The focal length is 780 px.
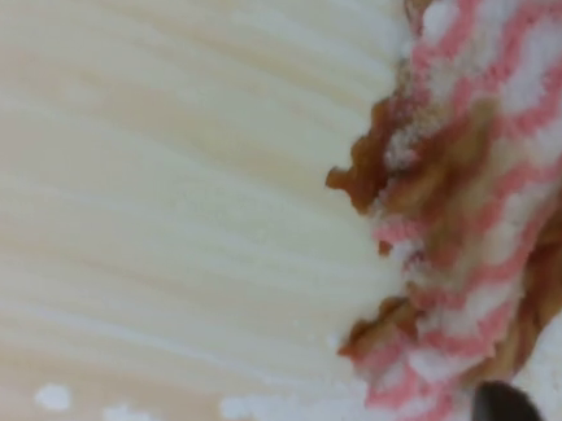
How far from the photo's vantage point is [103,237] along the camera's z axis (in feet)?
0.72

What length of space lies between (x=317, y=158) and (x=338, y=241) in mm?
24

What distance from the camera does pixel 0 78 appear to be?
0.684ft

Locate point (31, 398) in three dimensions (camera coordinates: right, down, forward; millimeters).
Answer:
(-73, 55, 232)

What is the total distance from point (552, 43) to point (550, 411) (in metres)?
0.11

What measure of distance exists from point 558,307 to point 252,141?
98 millimetres

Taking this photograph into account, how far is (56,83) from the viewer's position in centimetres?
20.9

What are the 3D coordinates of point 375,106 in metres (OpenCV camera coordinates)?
(0.025, -0.028, 0.210)

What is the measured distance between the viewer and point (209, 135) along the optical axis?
21.2 centimetres

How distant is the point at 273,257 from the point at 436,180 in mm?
51

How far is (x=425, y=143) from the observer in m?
0.20

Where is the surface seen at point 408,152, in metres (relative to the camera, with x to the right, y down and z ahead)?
(0.034, -0.015, 0.206)

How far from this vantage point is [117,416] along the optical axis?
233 millimetres

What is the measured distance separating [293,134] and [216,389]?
7.9 cm

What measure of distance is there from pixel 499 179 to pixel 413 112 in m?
0.03

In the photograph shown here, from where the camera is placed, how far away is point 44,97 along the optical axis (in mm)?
210

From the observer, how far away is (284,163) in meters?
0.21

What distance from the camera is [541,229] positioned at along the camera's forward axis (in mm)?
205
